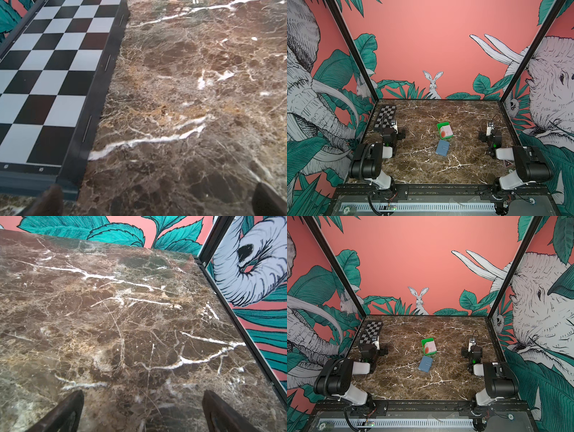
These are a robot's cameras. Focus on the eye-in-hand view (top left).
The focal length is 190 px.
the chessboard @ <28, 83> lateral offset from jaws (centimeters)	12.0 to the left
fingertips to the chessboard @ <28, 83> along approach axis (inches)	4.0
